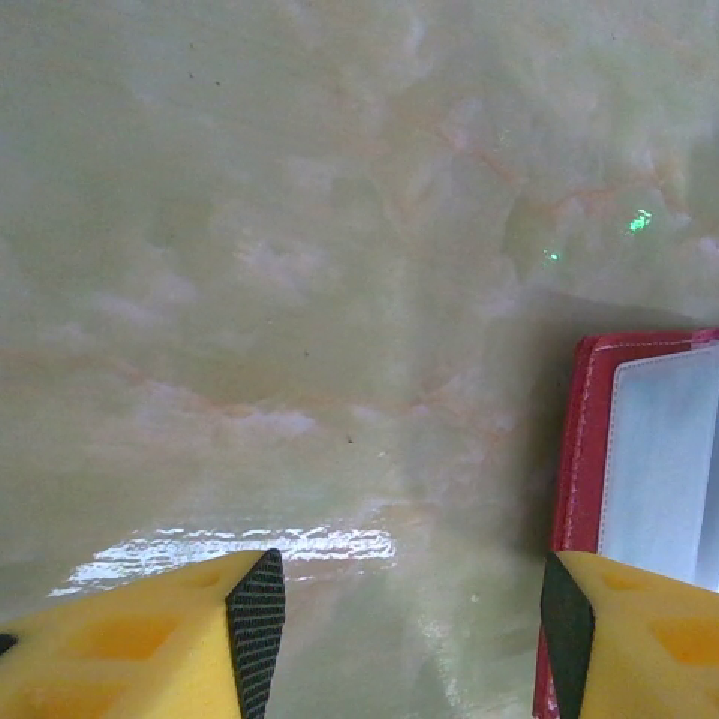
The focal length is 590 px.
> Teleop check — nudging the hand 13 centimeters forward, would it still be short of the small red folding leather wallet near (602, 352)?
No.
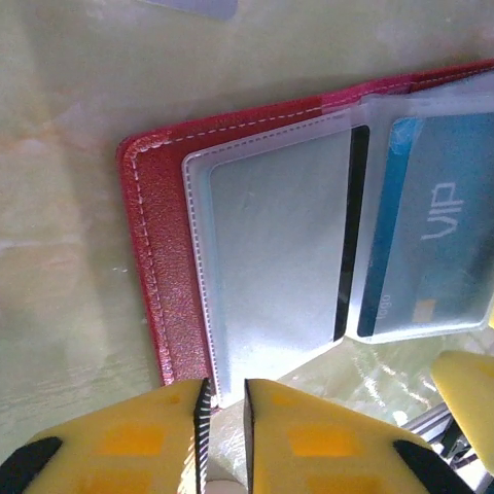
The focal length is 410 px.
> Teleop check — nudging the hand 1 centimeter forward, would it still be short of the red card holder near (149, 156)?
Yes.
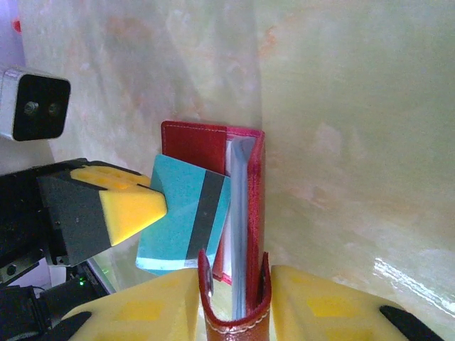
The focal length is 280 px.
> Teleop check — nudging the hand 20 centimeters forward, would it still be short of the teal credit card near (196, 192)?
No.
